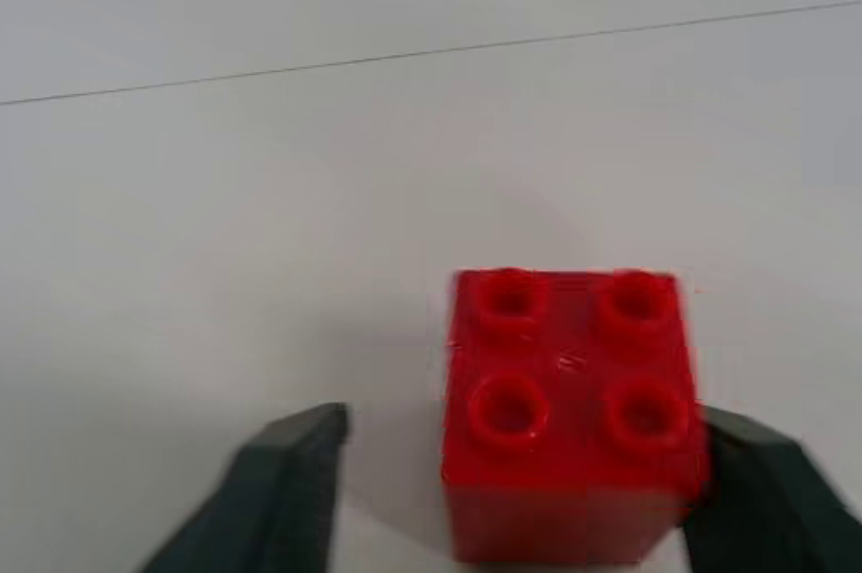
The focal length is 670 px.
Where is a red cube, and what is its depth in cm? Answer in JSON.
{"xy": [572, 411], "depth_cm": 8.2}
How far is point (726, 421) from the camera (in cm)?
8.7
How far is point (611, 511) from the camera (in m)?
0.084
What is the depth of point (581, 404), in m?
0.082
